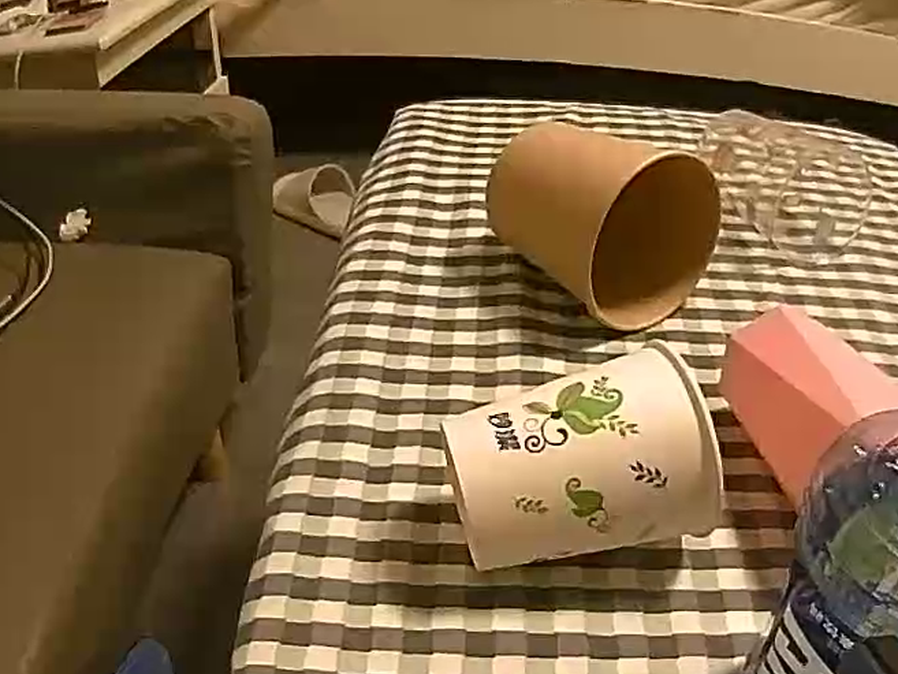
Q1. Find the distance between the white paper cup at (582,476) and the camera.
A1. The white paper cup at (582,476) lies at roughly 26.0 cm from the camera.

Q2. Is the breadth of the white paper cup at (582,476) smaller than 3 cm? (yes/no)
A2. No

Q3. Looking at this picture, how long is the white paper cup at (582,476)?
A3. The actual length of the white paper cup at (582,476) is close to 8.4 cm.

